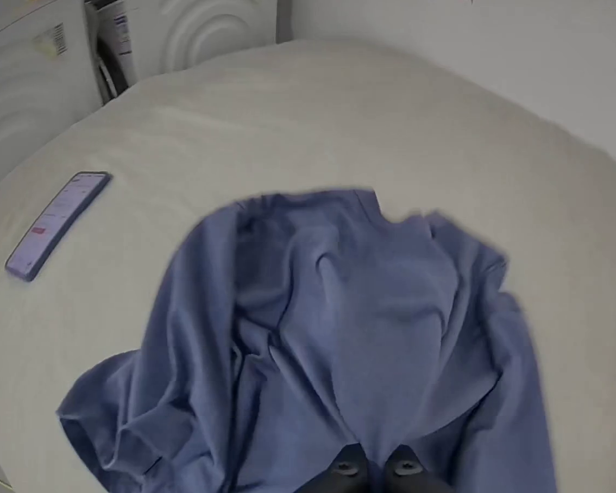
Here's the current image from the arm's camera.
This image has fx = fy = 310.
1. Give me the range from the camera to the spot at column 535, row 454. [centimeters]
13
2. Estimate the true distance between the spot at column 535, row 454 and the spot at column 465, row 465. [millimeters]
64
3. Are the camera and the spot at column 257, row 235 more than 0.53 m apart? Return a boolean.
False
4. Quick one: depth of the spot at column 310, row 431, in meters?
0.15
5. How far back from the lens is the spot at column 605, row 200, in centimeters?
37
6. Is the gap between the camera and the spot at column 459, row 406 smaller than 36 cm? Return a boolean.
True
